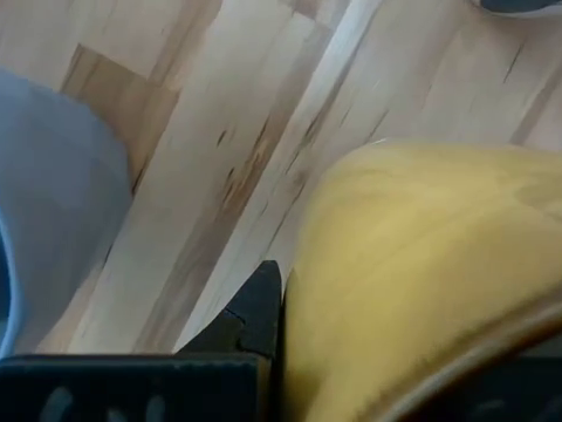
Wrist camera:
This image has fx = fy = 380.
Prompt: Between point 74,161 and point 130,231, what's closest to the camera?
Response: point 74,161

Prompt: depth check: point 63,126 beyond point 360,21? Write 1 for yes and 0 for no.
Response: 0

Prompt: What's the distance to point 221,48 from the camera position?
Response: 5.9 inches

Prompt: At what distance from the camera does point 542,113 appear?
Response: 6.6 inches

Prompt: Point 555,27 is less than 10 inches from camera, true? Write 1 for yes and 0 for no.
Response: 1

